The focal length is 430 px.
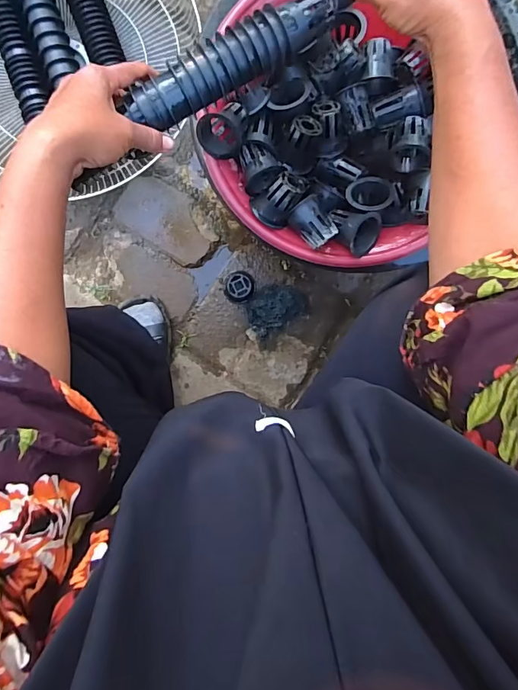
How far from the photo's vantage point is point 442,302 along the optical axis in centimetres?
28.5

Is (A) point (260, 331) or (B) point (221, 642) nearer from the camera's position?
(B) point (221, 642)

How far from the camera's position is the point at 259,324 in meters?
0.682

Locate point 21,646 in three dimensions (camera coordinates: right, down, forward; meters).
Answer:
(-0.101, 0.124, 0.195)

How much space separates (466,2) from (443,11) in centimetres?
1.4

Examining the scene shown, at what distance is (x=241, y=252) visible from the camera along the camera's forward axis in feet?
2.258

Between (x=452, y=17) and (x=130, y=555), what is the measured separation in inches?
14.87

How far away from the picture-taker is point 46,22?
0.558m

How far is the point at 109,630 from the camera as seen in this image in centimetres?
18.6

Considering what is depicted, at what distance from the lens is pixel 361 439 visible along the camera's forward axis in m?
0.287

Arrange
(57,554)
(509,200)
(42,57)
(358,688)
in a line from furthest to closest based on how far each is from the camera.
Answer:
(42,57) → (509,200) → (57,554) → (358,688)

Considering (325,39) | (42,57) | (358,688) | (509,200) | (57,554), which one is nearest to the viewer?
(358,688)

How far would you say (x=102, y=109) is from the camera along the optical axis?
286mm

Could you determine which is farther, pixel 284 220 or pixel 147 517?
pixel 284 220

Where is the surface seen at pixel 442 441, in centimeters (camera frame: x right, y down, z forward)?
(10.2, 5.1, 25.4)

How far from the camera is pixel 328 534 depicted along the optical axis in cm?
23.1

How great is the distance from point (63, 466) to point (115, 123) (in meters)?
0.235

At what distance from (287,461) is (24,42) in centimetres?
69.6

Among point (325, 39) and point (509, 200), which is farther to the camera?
point (325, 39)

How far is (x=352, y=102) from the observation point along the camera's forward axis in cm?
46.7

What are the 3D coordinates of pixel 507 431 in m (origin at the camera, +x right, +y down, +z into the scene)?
(0.124, 0.041, 0.229)

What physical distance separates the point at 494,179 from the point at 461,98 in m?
0.063

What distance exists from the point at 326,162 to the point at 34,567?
1.554 feet
